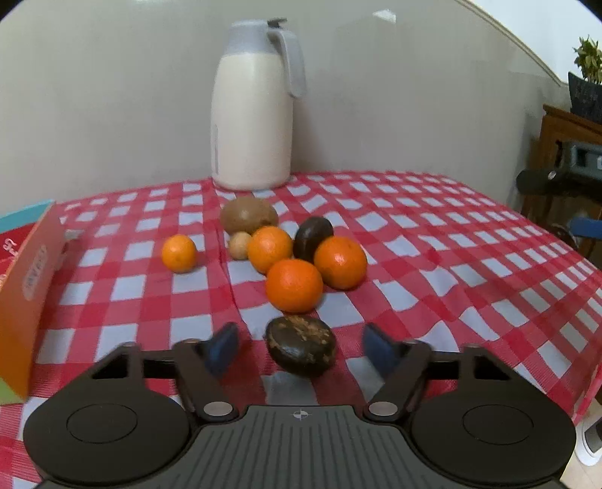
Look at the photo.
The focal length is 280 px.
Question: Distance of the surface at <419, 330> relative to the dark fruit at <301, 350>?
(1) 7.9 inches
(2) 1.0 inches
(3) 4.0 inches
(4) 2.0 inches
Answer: 3

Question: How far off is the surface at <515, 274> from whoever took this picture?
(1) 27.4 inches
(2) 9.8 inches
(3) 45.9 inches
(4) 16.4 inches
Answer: 2

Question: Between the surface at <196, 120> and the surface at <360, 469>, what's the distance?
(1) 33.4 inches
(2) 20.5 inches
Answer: 2

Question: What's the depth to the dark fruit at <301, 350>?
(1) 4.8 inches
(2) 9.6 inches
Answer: 1

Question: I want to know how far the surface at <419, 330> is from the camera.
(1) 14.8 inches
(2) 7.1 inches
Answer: 2

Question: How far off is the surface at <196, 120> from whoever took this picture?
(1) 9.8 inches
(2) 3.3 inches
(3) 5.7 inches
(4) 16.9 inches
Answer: 4

